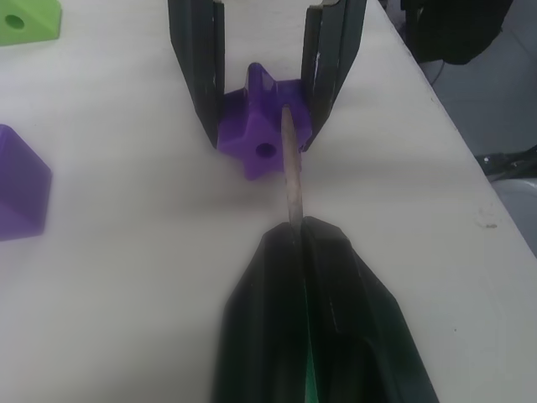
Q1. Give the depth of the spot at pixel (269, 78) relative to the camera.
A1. approximately 11.9 cm

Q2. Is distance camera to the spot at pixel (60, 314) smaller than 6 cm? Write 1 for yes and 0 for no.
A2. 0

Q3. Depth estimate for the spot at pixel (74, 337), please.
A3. approximately 10.4 cm

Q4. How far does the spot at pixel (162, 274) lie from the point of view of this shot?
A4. approximately 11.4 cm

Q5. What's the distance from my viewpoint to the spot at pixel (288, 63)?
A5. approximately 17.1 cm

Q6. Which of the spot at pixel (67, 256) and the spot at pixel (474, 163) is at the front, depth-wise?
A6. the spot at pixel (67, 256)

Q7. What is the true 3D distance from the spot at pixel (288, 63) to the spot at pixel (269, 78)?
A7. approximately 5.9 cm

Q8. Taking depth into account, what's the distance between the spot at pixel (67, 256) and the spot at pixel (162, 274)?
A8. approximately 3.6 cm

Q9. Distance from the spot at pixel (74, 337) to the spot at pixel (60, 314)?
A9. approximately 1.0 cm

